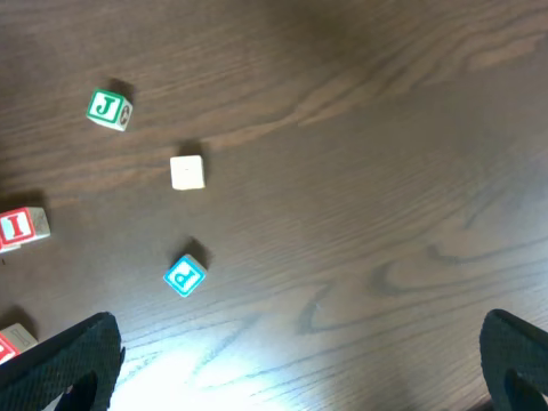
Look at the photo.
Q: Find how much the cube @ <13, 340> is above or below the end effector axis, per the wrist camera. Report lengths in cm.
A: 19 cm down
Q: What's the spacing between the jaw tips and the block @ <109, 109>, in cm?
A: 35 cm
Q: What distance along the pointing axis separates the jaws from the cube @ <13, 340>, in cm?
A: 19 cm
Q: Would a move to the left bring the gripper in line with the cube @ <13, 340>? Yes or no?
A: yes
